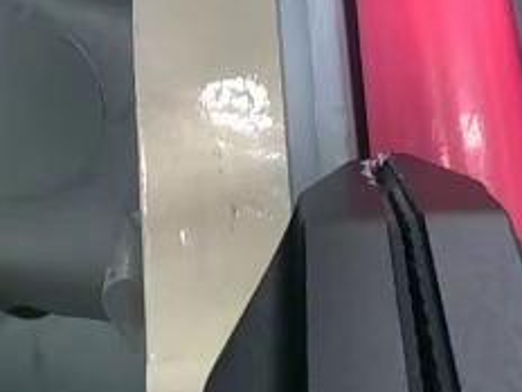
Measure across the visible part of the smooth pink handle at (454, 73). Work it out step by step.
Actual size ≈ 2.1 cm
Endpoints: (365, 91), (520, 61)
Apparent size = √((520 - 365)² + (91 - 61)²) = 158 px
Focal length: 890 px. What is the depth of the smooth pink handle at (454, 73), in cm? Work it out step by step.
Distance from the camera = focal length · actual size / apparent size = 890 · 2.1 / 158 = 11.8 cm
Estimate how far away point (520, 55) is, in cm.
12.0
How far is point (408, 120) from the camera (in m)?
0.112
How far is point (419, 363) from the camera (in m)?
0.062
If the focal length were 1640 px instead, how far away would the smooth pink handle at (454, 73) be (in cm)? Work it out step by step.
Distance from the camera = focal length · actual size / apparent size = 1640 · 2.1 / 158 = 21.8 cm
